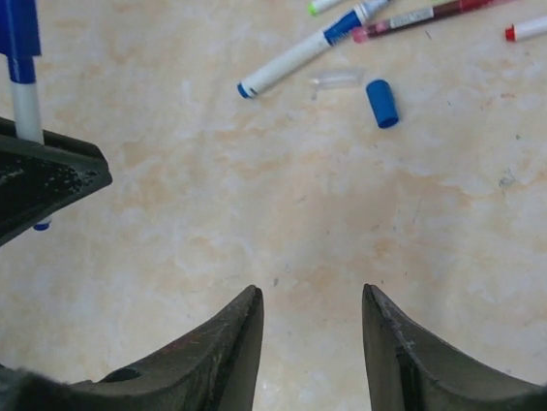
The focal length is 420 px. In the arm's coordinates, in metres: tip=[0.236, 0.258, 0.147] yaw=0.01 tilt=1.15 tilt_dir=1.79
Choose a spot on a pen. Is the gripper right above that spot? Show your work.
Pen: at (327, 36)
Where the gripper would land: (404, 312)
Gap right in the picture ≈ -0.042 m
Gap up in the picture ≈ 0.199 m
Picture right, in the arm's axes = (cos(yaw), sin(yaw)) = (cos(0.01), sin(0.01)) = (1.000, 0.010)
Picture up, in the arm's axes = (-sin(yaw), cos(yaw)) = (-0.010, 1.000)
Move = gap right × picture right + gap up × picture up = -0.042 × (1.000, 0.010) + 0.199 × (-0.010, 1.000) = (-0.044, 0.199) m
New position = tip + move = (0.236, 0.258) + (-0.044, 0.199) = (0.192, 0.457) m
Length of the move = √((-0.044)² + 0.199²) = 0.204 m
Lined up (within 0.02 m)? 0.204 ≥ 0.02, so no
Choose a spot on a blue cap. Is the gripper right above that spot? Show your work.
Blue cap: at (379, 91)
Where the gripper would land: (404, 312)
Gap right in the picture ≈ -0.006 m
Gap up in the picture ≈ 0.146 m
Picture right, in the arm's axes = (cos(yaw), sin(yaw)) = (cos(0.01), sin(0.01)) = (1.000, 0.010)
Picture up, in the arm's axes = (-sin(yaw), cos(yaw)) = (-0.010, 1.000)
Move = gap right × picture right + gap up × picture up = -0.006 × (1.000, 0.010) + 0.146 × (-0.010, 1.000) = (-0.007, 0.146) m
New position = tip + move = (0.236, 0.258) + (-0.007, 0.146) = (0.229, 0.404) m
Length of the move = √((-0.007)² + 0.146²) = 0.146 m
Lined up (within 0.02 m)? 0.146 ≥ 0.02, so no
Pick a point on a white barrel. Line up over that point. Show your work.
White barrel: at (261, 79)
Where the gripper would land: (404, 312)
Gap right in the picture ≈ -0.100 m
Gap up in the picture ≈ 0.181 m
Picture right, in the arm's axes = (cos(yaw), sin(yaw)) = (cos(0.01), sin(0.01)) = (1.000, 0.010)
Picture up, in the arm's axes = (-sin(yaw), cos(yaw)) = (-0.010, 1.000)
Move = gap right × picture right + gap up × picture up = -0.100 × (1.000, 0.010) + 0.181 × (-0.010, 1.000) = (-0.102, 0.180) m
New position = tip + move = (0.236, 0.258) + (-0.102, 0.180) = (0.134, 0.438) m
Length of the move = √((-0.102)² + 0.180²) = 0.207 m
Lined up before moving (within 0.02 m)? 0.207 ≥ 0.02, so no
